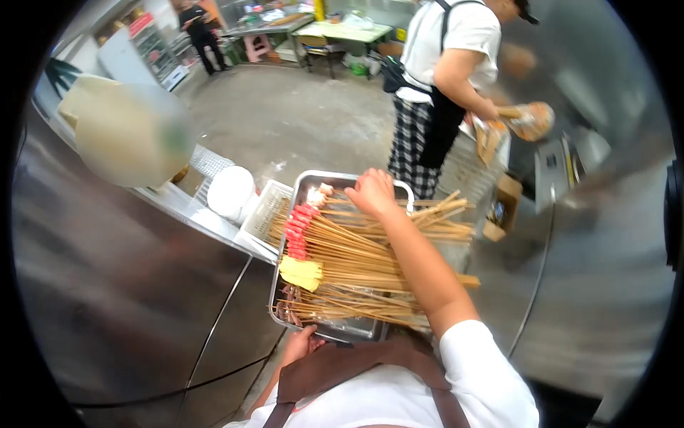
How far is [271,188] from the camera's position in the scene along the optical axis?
4.331ft

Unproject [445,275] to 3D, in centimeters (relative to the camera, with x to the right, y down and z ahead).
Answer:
(15.7, 9.6, 31.5)

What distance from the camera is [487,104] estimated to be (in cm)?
56.6

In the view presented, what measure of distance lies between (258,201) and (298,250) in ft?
3.12

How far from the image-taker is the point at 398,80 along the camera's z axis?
0.68m

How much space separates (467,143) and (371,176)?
98.0cm

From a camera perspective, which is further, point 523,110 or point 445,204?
point 523,110

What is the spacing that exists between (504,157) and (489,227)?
0.41 meters

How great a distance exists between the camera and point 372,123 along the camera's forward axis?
1755 mm

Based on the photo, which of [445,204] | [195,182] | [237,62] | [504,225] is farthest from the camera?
[237,62]

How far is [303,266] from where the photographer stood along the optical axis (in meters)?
0.46

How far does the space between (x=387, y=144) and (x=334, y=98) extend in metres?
0.78

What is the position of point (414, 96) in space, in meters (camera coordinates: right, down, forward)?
(0.238, -0.417, 0.666)

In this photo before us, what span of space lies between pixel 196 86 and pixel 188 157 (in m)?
1.35

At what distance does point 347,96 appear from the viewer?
1908mm

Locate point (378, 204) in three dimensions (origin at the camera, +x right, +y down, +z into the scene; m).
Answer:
(0.059, -0.020, 0.405)

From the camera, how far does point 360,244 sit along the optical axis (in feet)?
1.45

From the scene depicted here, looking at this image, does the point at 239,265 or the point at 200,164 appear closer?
the point at 239,265

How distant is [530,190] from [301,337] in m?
1.52

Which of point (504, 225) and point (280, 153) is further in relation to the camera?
point (280, 153)

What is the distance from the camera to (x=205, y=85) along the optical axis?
7.143 feet

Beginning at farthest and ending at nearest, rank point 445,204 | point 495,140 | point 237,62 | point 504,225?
1. point 237,62
2. point 504,225
3. point 495,140
4. point 445,204

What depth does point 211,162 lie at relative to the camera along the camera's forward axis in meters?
1.82
